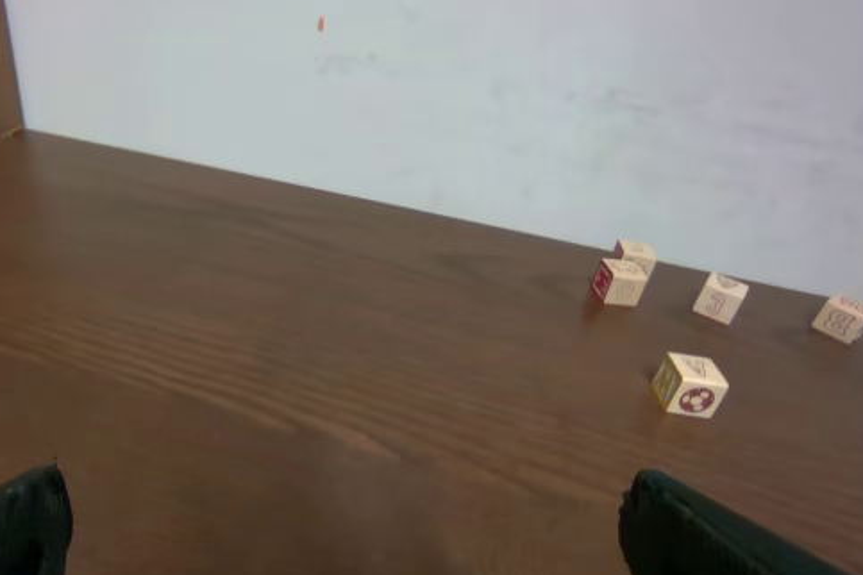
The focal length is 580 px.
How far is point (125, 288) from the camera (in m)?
0.438
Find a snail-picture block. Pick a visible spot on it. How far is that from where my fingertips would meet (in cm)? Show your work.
Where the fingertips would meet: pixel (341, 499), depth ≈ 9.5 cm
Snail-picture block: pixel (619, 277), depth ≈ 48.5 cm
Forward = object depth − fingertip depth = 48.5 − 9.5 = 39.0 cm
Right of the fingertips ≈ 22.9 cm
Down from the fingertips ≈ -4.8 cm
Straight-line distance = √(forward² + right² + down²) = √(39.0² + 22.9² + (-4.8)²) = 45.5 cm
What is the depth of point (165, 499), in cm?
28.6
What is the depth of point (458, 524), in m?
0.294
